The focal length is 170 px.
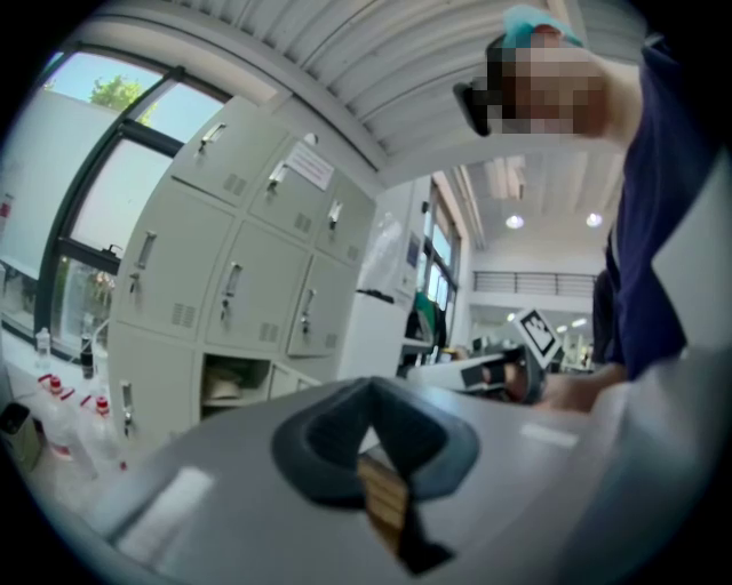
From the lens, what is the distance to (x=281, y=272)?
0.592 m

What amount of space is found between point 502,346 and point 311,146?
37.16 inches

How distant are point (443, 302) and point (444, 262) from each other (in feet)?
3.489

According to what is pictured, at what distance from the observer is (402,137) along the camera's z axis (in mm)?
1322

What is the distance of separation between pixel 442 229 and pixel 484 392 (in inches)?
190.55

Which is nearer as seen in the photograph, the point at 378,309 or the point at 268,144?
the point at 268,144

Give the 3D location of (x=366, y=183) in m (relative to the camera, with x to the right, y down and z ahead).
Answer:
(-0.001, -1.093, 1.534)

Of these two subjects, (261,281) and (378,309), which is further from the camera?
(378,309)

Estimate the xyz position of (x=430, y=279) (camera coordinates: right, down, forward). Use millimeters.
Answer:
(1292, -285, 3347)

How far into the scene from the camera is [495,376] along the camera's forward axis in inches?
5.66

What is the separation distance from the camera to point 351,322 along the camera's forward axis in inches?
33.47

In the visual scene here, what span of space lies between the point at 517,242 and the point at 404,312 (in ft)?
21.768

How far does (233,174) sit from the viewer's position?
42.0cm

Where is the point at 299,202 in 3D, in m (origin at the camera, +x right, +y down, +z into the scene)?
(-0.271, -0.365, 0.618)

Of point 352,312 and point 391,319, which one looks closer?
point 352,312

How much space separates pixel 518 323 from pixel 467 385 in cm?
8.9

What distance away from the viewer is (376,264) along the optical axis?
67.20 inches

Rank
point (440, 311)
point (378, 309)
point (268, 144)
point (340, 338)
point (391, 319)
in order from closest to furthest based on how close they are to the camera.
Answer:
point (268, 144), point (340, 338), point (378, 309), point (391, 319), point (440, 311)

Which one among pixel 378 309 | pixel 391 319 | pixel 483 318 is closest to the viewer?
pixel 378 309

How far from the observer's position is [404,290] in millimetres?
2116

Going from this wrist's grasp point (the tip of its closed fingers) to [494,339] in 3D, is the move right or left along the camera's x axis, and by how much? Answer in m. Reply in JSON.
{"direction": "right", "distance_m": 0.145}

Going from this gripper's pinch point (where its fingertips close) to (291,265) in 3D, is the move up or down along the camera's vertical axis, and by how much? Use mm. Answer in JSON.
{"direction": "up", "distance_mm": 159}

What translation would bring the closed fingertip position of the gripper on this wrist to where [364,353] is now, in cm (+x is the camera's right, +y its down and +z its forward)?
(-2.0, 26.6, 77.1)

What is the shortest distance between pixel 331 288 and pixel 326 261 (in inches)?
4.87

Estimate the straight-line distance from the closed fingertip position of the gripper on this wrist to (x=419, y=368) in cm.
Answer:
7.1

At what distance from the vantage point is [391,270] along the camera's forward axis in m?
1.893

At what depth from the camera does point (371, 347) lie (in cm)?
92.0
